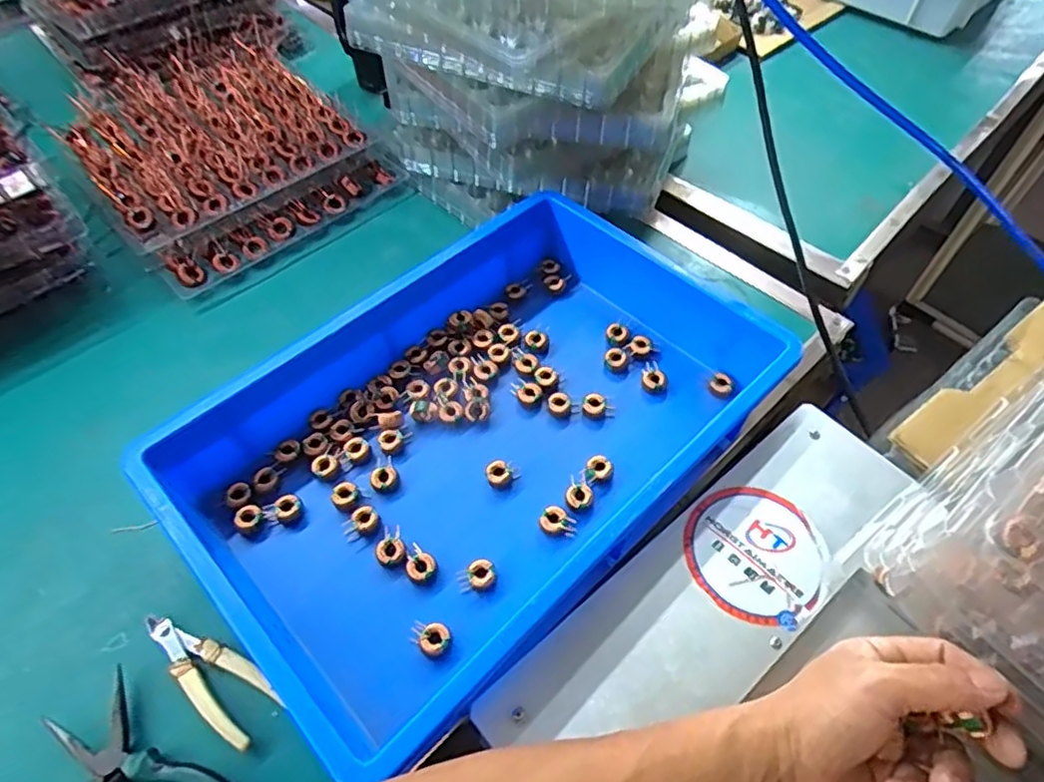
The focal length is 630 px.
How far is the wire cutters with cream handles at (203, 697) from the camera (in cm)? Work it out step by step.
Edges: (148, 617), (247, 749)
Actual size: about 11.2 cm
Size in the image = sqrt((247 - 148)^2 + (749 - 617)^2) = 165 px
Distance = focal length * actual size / size in the image = 630 * 11.2 / 165 = 42.8 cm
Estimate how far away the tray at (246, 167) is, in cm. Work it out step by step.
Edges: (116, 62), (258, 265)
Actual size: about 28.6 cm
Size in the image = sqrt((258 - 116)^2 + (265 - 62)^2) = 248 px
Distance = focal length * actual size / size in the image = 630 * 28.6 / 248 = 72.7 cm
